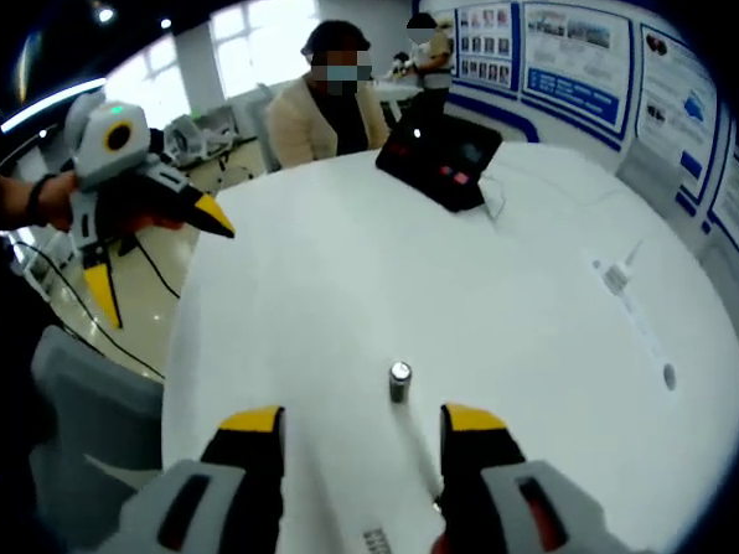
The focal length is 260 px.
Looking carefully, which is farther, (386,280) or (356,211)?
(356,211)

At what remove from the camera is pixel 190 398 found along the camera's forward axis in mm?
196

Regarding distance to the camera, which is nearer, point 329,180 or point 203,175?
point 329,180

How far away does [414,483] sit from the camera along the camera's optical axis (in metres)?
0.145

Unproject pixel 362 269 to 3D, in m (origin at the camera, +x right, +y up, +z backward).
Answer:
(-0.008, 0.009, -0.300)

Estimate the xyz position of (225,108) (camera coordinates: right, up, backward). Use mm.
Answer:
(-2174, 2607, -2906)

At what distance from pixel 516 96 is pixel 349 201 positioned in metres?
2.652

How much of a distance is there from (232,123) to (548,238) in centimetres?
435.1

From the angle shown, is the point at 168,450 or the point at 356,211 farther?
the point at 356,211

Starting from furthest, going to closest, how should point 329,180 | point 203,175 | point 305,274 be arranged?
point 203,175
point 329,180
point 305,274

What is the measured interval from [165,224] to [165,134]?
137.36 inches

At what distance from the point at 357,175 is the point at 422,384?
15.70 inches

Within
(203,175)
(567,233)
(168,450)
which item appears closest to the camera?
(168,450)

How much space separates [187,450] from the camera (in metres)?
0.158

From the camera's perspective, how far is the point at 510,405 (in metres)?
0.178

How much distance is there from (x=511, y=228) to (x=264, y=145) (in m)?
0.975

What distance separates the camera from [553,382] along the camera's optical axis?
184 millimetres

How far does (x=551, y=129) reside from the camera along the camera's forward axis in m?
1.620

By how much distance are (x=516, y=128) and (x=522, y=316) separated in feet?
8.977

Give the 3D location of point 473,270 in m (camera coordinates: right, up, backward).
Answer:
(0.120, 0.008, -0.285)

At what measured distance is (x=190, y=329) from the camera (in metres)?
0.256

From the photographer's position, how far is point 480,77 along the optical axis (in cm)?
212.5

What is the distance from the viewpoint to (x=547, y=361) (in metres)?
0.199
